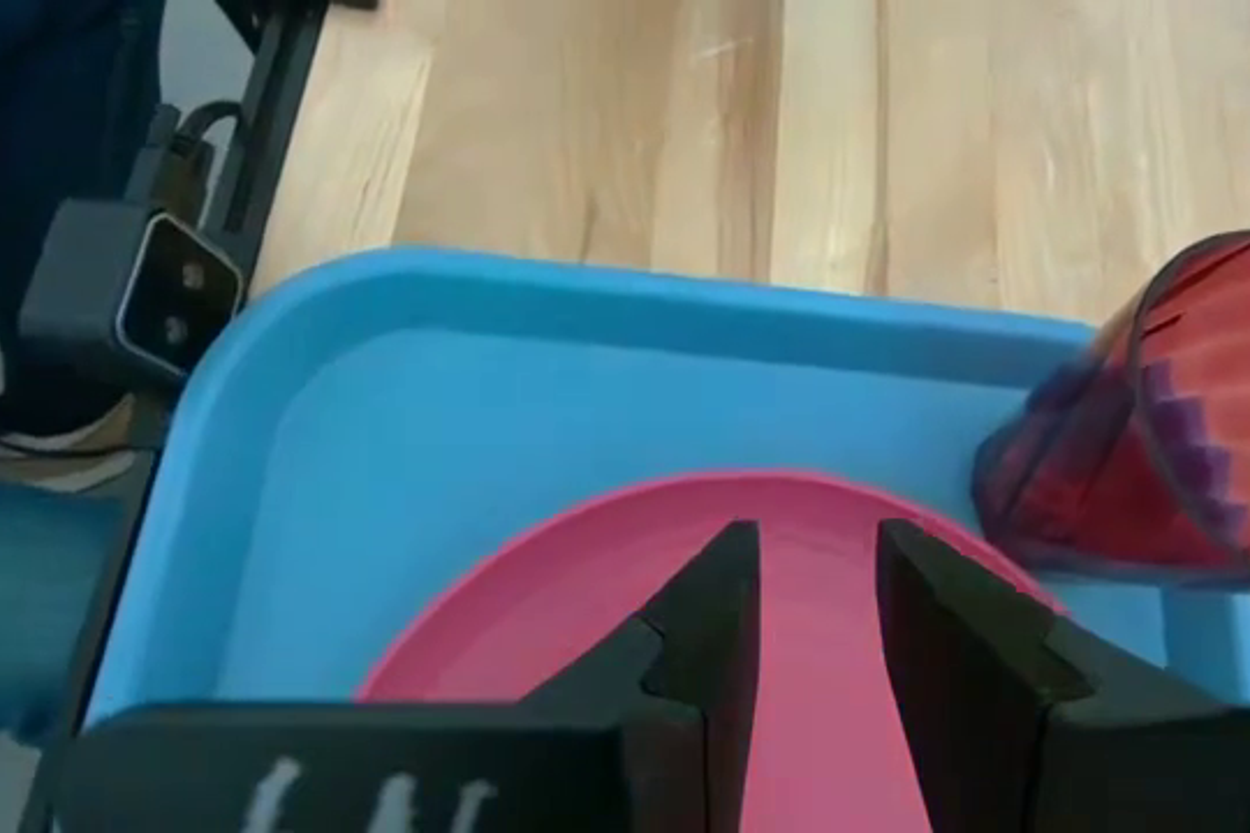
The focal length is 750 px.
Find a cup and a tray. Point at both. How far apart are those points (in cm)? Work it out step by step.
Cup: at (1239, 454), depth ≈ 21.8 cm
Tray: at (443, 392), depth ≈ 25.3 cm
Gap across the image ≈ 24.8 cm
Depth gap = 25.3 − 21.8 = 3.5 cm
Straight-line distance = √(gap across the image² + depth gap²) = √(24.8² + 3.5²) = 25.0 cm
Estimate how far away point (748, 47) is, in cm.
31.6
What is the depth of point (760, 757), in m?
0.230
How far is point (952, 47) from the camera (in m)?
0.331
